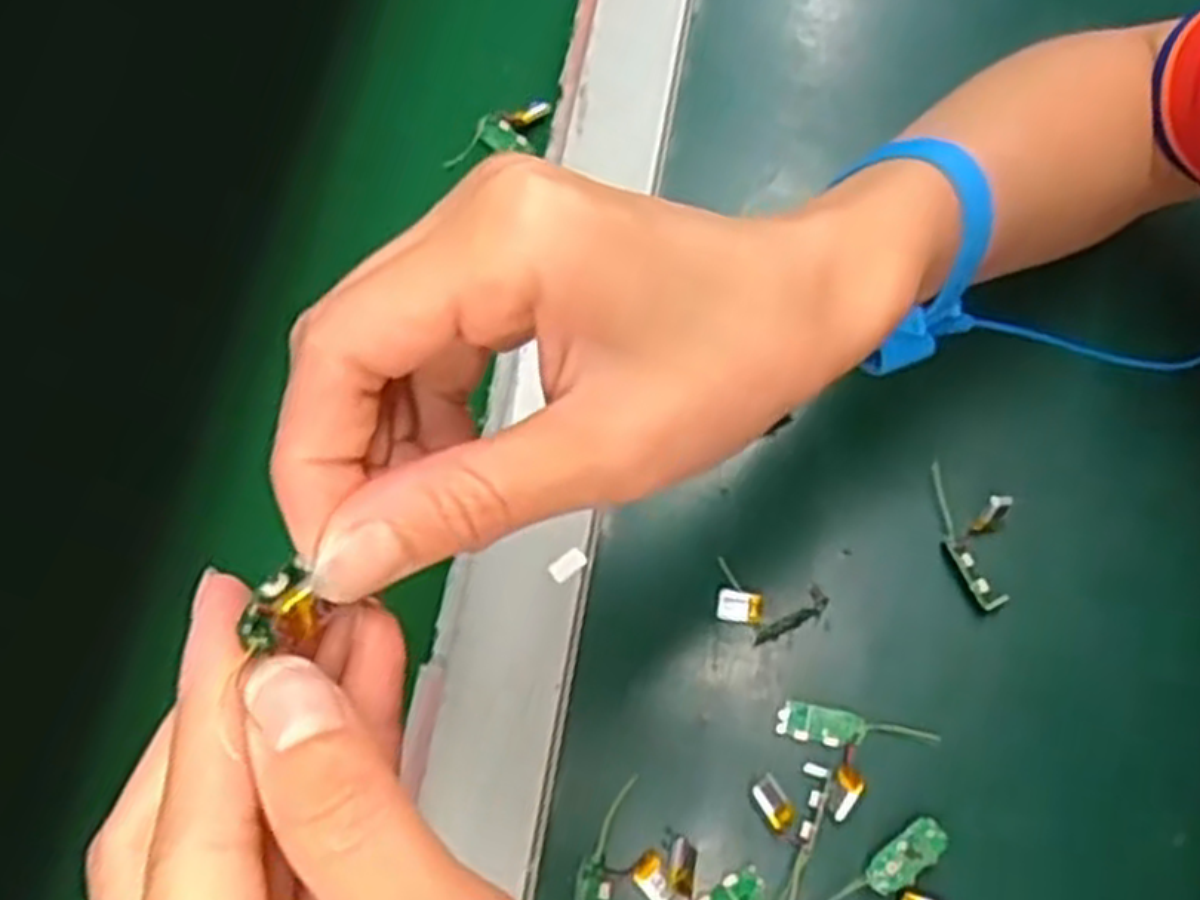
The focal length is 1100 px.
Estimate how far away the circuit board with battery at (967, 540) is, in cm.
38.2
